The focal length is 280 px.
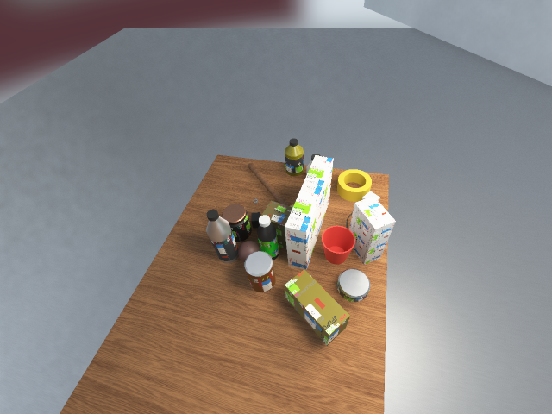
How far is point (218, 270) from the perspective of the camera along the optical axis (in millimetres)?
839

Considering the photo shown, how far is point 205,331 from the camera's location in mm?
726

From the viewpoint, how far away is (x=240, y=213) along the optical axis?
83.9cm

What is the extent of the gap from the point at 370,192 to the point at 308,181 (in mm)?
282

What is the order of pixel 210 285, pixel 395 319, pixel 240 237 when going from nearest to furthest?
pixel 210 285 < pixel 240 237 < pixel 395 319

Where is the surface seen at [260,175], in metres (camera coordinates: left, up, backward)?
(0.058, 0.120, -1.056)

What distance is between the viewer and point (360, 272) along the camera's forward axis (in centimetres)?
75.8

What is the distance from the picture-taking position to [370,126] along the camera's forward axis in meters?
2.675

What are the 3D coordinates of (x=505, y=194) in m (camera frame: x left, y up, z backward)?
(-1.673, 0.091, -2.012)

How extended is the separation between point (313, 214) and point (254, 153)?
1948mm

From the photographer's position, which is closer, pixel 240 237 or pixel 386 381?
pixel 240 237

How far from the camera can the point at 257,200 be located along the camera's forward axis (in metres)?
0.998

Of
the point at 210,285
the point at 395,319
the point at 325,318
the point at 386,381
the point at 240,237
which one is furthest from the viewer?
the point at 395,319

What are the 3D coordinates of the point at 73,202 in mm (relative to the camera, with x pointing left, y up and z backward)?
(1708, 40, -2336)

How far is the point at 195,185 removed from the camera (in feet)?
7.682

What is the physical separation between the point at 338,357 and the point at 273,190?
0.563 meters

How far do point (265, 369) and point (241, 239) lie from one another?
0.373 metres

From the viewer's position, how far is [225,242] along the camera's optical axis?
77.0cm

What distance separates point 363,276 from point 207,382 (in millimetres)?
469

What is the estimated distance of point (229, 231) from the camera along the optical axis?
0.764 metres

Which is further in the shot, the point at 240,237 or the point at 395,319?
the point at 395,319

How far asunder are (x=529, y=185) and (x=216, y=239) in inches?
95.42

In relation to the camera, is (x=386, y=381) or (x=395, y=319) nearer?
(x=386, y=381)
